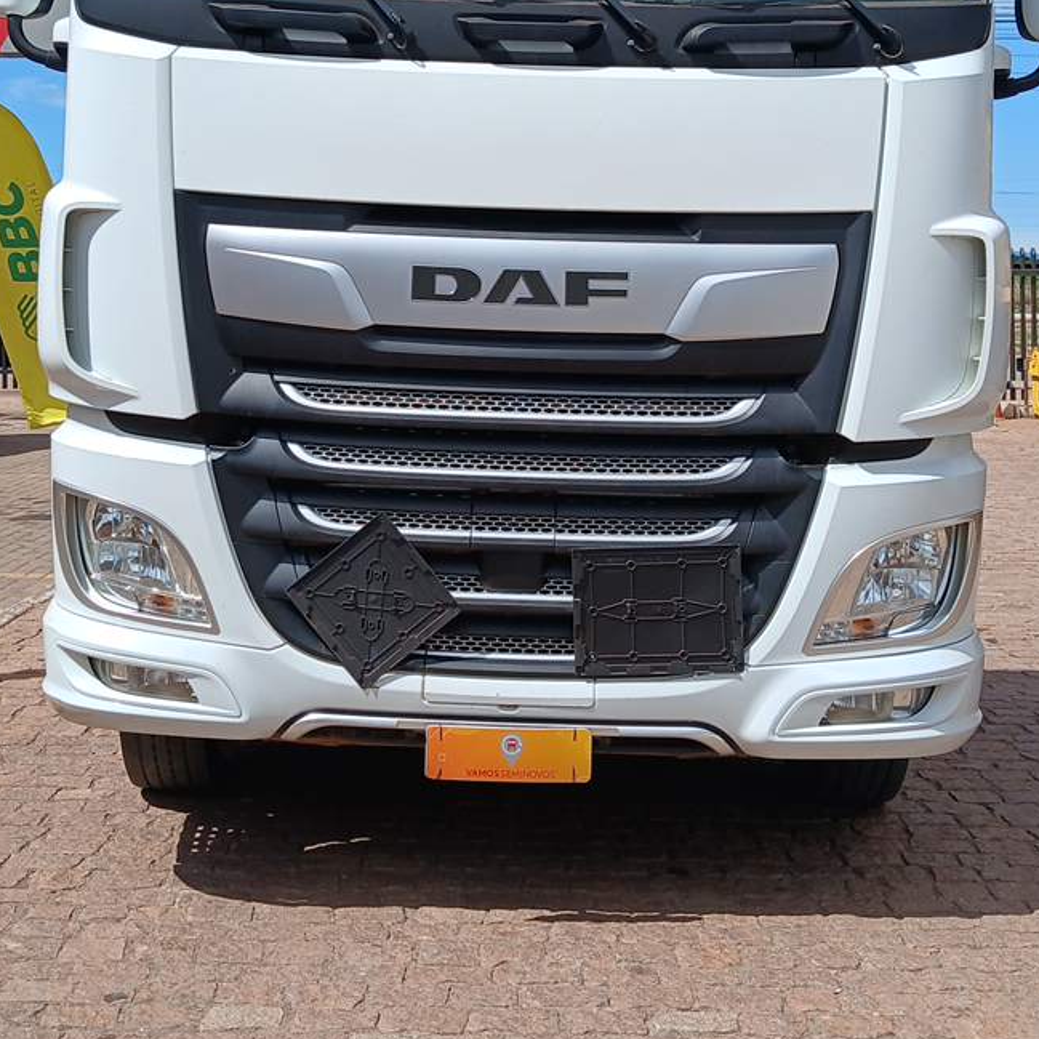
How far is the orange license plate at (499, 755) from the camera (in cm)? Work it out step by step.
Edges: (424, 754), (592, 758)
Actual span ≈ 40.7 cm
Apparent span = √((592 - 424)² + (758 - 754)²) = 168 px
Focal length ≈ 1730 px
Depth = focal length · actual span / apparent span = 1730 · 40.7 / 168 = 419.1 cm
